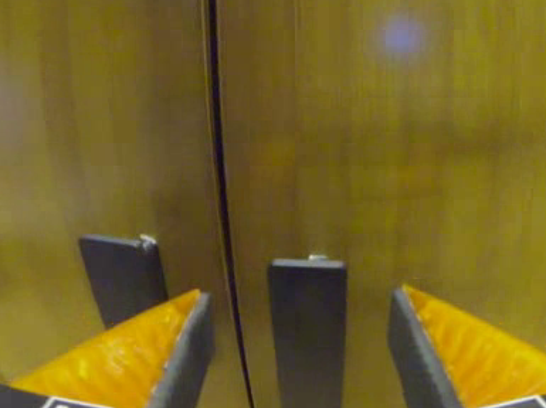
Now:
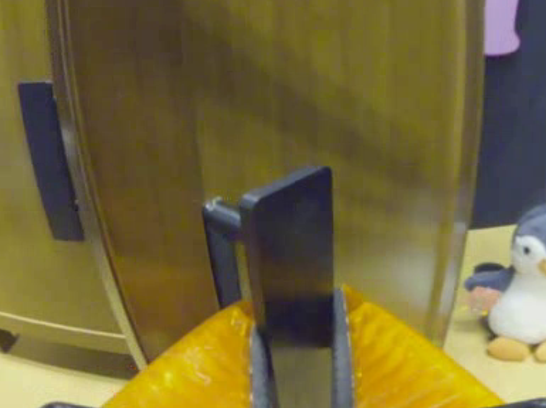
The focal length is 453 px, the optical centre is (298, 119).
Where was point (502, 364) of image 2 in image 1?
hidden
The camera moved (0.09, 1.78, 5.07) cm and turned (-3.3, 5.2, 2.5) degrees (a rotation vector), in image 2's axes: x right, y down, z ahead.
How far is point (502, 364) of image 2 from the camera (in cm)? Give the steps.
In image 1: hidden, so can't triangulate
Estimated depth ≈ 45.2 cm
